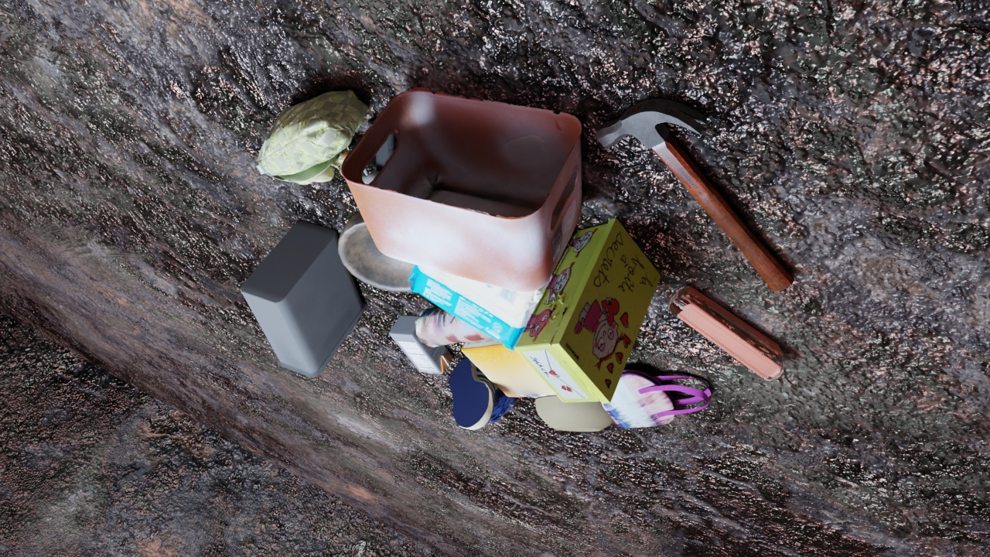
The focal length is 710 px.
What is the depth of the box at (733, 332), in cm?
98.1
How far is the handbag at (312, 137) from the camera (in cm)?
100.2
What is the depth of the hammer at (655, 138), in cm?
82.8
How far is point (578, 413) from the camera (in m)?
1.246
